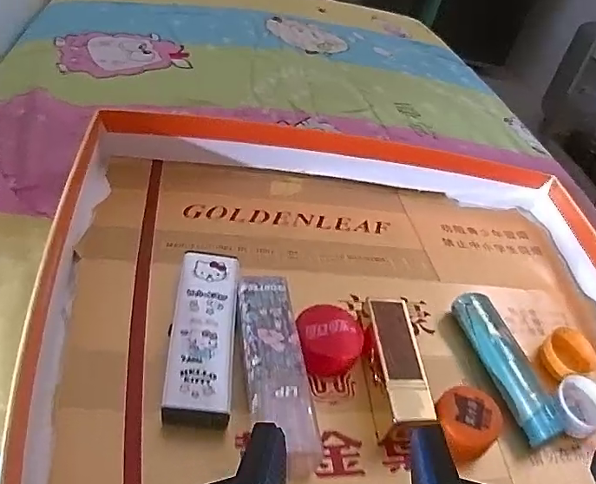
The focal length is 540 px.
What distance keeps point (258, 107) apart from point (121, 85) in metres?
0.105

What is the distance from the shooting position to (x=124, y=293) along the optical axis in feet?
0.726

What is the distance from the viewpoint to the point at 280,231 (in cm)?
27.6

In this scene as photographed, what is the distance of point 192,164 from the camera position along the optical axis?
1.006 ft

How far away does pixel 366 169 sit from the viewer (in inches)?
12.71

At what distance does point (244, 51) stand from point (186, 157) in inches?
8.11

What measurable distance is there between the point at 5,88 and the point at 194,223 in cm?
21.1

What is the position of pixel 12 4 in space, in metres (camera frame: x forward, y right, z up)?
(0.420, -0.272, 0.229)

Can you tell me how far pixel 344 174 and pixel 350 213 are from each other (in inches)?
1.21

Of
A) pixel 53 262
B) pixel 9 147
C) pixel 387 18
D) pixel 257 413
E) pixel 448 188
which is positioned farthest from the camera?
pixel 387 18

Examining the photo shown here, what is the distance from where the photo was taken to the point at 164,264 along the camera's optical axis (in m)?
0.239

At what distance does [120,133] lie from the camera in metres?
0.284

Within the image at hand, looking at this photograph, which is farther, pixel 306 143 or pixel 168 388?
pixel 306 143

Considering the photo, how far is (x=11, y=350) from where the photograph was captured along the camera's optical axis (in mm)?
189

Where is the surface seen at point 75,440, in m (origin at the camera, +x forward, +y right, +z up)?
(0.168, -0.080, -0.067)

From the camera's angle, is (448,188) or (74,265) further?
(448,188)

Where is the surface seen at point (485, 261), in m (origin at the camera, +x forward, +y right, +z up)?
(0.297, 0.108, -0.010)

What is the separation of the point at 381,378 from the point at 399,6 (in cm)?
234.0

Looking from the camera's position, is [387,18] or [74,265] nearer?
[74,265]

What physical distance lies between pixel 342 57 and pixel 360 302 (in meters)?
0.336

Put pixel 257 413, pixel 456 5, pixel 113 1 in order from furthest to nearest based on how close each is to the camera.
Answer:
pixel 456 5
pixel 113 1
pixel 257 413

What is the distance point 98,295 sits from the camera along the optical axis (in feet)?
0.713

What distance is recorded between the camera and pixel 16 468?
133 mm
